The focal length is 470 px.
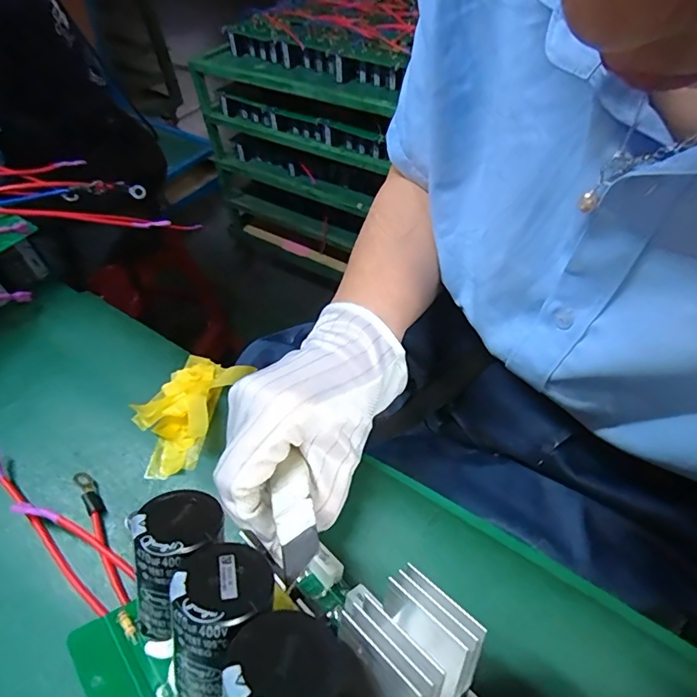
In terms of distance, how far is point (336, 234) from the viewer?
1.22m

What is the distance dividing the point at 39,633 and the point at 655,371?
33.7cm

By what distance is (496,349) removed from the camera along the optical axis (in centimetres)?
32.3

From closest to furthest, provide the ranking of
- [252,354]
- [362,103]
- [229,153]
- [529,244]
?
1. [529,244]
2. [252,354]
3. [362,103]
4. [229,153]

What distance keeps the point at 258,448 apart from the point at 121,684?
10.0 centimetres

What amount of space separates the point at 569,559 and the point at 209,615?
0.26 m

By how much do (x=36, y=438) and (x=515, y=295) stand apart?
1.064 ft

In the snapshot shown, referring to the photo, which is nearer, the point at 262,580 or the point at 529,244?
the point at 262,580

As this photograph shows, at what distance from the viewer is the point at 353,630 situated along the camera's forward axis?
159mm

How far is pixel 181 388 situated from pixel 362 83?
0.90 metres

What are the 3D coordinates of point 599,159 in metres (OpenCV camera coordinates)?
(0.117, -0.088, 0.220)

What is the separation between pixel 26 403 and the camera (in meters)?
0.33

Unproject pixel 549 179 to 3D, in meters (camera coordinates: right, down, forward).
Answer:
(0.110, -0.093, 0.260)

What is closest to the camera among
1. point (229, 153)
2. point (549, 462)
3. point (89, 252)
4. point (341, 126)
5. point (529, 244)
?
point (529, 244)

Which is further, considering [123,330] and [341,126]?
[341,126]

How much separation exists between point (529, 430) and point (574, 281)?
13.2 centimetres

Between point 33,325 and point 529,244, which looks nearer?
point 529,244

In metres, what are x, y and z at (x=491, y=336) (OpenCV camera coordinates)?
(0.097, -0.008, 0.323)

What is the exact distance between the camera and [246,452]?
0.22 meters

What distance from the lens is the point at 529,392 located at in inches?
13.93

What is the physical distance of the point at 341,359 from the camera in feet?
0.85

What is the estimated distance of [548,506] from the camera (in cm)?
34.0

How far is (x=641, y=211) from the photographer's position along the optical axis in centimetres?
22.2
